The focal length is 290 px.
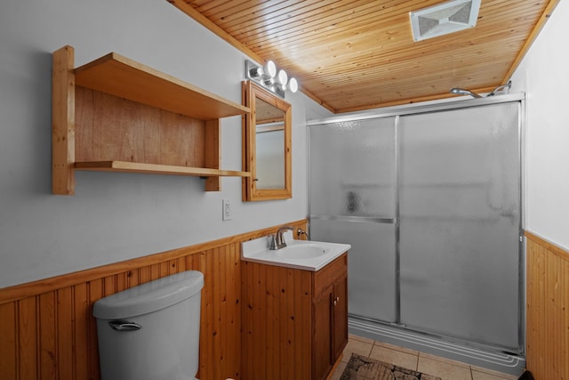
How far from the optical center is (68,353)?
1.03 meters

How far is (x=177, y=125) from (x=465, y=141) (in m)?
2.03

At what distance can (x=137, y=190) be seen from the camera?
4.13 ft

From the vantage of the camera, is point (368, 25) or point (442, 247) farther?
point (442, 247)

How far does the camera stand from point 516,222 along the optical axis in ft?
6.64

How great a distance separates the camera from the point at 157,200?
4.42 feet

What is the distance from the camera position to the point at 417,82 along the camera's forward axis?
265cm

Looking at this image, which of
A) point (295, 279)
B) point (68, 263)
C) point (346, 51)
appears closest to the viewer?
point (68, 263)

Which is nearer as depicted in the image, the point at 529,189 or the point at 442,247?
the point at 529,189

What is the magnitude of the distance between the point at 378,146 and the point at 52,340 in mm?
2365

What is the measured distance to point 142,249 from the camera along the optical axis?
1.28 meters

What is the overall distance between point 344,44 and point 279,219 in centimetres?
133

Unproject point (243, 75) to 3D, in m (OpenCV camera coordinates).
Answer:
(-0.27, -0.76, 1.90)

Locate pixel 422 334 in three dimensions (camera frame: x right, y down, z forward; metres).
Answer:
(1.11, 1.15, 2.31)

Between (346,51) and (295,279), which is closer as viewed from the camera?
(295,279)

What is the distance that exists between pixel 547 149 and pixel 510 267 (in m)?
0.91

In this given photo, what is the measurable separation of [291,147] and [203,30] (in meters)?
1.10

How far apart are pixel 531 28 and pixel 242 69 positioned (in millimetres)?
1768

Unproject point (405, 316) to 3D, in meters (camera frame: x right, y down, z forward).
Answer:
(1.00, 1.04, 2.38)

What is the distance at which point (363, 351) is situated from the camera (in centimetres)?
224

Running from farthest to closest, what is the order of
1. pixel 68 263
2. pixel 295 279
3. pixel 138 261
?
pixel 295 279
pixel 138 261
pixel 68 263

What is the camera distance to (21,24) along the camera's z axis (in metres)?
0.92

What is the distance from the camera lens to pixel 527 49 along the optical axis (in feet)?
6.25
